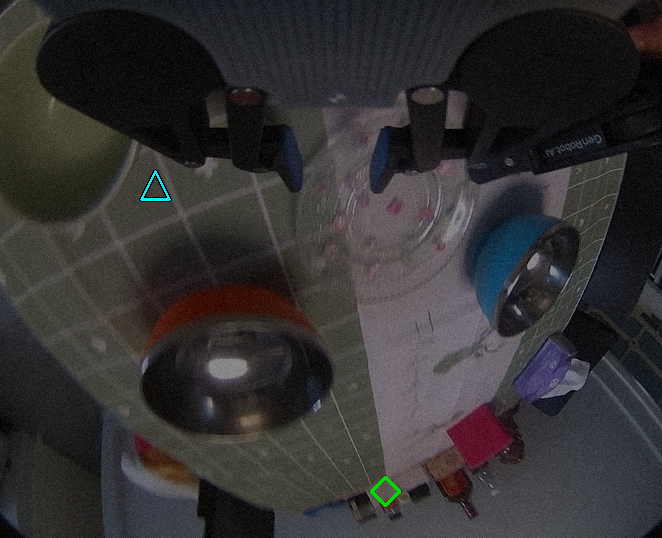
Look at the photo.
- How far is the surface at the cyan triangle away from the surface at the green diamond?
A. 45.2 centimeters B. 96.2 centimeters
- B
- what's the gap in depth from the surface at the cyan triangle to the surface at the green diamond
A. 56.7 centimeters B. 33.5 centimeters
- A
